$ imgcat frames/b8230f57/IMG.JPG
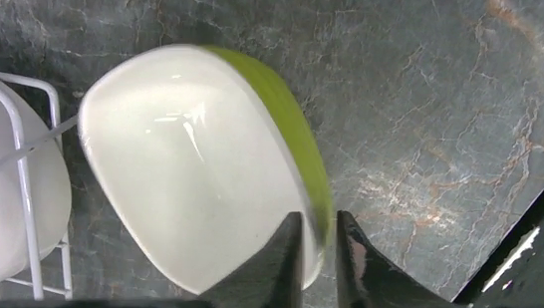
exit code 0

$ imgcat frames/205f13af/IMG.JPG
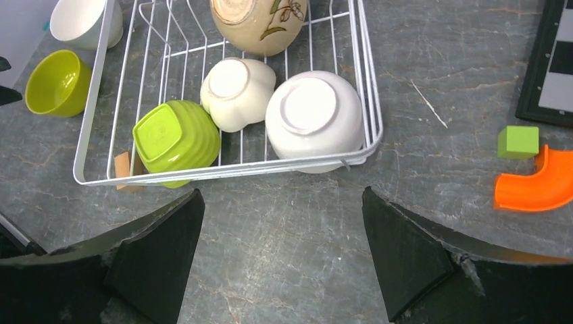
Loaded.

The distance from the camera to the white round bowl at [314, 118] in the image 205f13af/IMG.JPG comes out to 28 centimetres.
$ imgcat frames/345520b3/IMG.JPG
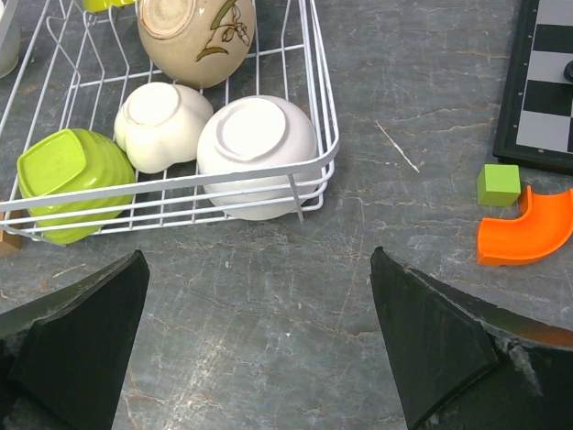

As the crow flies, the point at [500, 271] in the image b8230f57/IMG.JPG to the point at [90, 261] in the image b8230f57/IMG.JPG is 23 centimetres.
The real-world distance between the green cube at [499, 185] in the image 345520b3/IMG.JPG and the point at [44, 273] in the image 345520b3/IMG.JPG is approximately 41 centimetres.
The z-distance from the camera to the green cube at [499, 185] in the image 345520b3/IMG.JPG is 31 centimetres.
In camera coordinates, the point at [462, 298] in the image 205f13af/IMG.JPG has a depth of 7 centimetres.
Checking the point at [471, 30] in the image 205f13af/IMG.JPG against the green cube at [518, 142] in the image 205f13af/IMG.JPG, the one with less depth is the green cube at [518, 142] in the image 205f13af/IMG.JPG.
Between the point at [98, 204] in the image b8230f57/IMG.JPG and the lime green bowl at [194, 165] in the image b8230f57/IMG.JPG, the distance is 9 centimetres.
